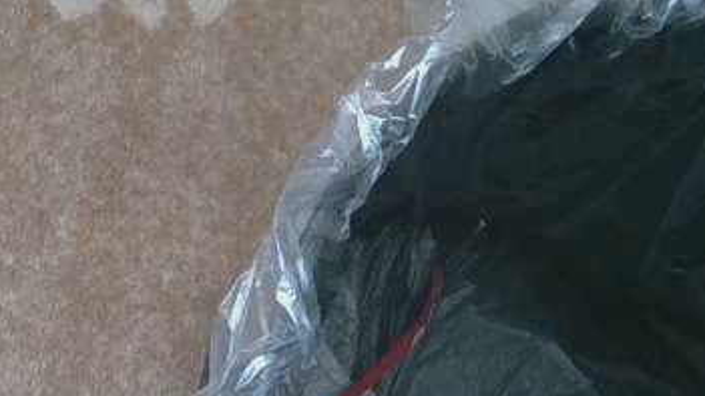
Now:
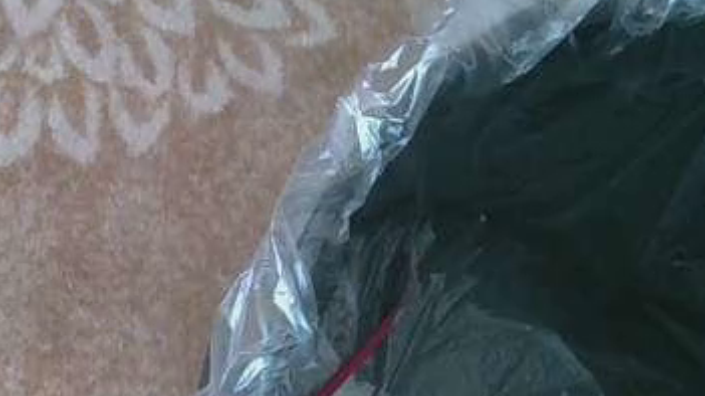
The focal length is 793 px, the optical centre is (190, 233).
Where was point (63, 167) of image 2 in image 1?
[128, 29]
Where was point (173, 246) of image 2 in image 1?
[232, 118]
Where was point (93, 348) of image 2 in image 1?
[146, 207]
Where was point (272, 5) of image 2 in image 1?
out of view
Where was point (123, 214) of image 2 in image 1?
[185, 81]
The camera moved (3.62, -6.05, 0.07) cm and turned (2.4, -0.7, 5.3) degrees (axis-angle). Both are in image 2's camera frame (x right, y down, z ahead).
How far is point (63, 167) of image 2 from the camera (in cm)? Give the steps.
Same point in image 1: (128, 29)
Lens distortion: small
With the camera's turn undone = (128, 29) rotated by (-2.4, 0.7, -5.3) degrees = (121, 70)
Parallax in y = 70 - 167 = -97 px
Pixels from centre = 70 - 233 = -163 px
Depth = (focal length * move down - pixels from centre * move ahead) / parallax = (793 * (-6.05) - (-163) * 0.07) / (-97) = (-4797.65 - (-11.41)) / (-97) = -4786.24 / (-97) = 49.3 cm
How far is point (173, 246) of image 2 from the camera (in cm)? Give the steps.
Same point in image 1: (232, 118)
Lens distortion: small
With the camera's turn undone = (232, 118) rotated by (-2.4, 0.7, -5.3) degrees = (232, 148)
Parallax in y = 148 - 246 = -98 px
Pixels from centre = 148 - 233 = -85 px
Depth = (focal length * move down - pixels from centre * move ahead) / parallax = (793 * (-6.05) - (-85) * 0.07) / (-98) = (-4797.65 - (-5.95)) / (-98) = -4791.7 / (-98) = 48.9 cm
